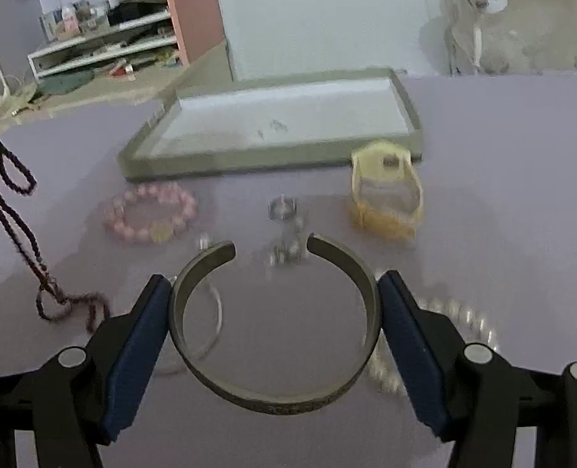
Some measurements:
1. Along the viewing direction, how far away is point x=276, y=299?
0.236 m
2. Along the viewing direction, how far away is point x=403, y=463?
0.148 m
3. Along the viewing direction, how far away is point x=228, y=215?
0.305 m
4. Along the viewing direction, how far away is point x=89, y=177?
0.391 m
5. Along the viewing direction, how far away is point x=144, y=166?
0.353 m
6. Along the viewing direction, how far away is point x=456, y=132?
0.355 m
